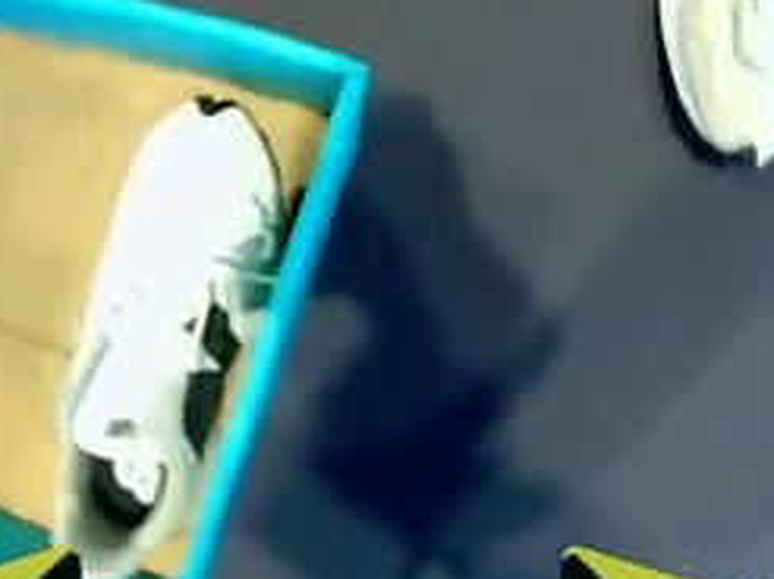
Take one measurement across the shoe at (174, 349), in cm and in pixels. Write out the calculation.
Real span: about 8.4 cm
Edge pixels: (84, 322), (225, 364)
Span in pixels = sqrt((225 - 84)^2 + (364 - 322)^2) = 147 px
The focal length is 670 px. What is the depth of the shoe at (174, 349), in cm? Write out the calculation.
Distance = focal length * real span / span in pixels = 670 * 8.4 / 147 = 38.3 cm
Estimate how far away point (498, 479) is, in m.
0.452
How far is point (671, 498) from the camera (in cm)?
45.1
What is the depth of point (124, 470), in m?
0.406
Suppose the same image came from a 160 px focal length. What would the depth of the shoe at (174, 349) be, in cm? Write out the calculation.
Distance = focal length * real span / span in pixels = 160 * 8.4 / 147 = 9.1 cm
